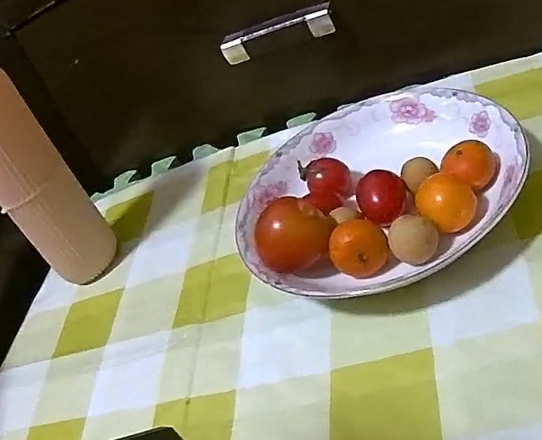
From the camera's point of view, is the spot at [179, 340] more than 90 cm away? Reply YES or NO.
NO
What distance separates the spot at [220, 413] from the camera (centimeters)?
32.6 cm or so.
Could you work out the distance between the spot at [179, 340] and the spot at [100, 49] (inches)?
About 10.8 in apart.
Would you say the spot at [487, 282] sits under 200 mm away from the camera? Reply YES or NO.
NO
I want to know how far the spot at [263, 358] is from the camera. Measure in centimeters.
Approximately 34.2 cm.
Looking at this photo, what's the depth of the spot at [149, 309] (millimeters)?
It's 424 mm away.
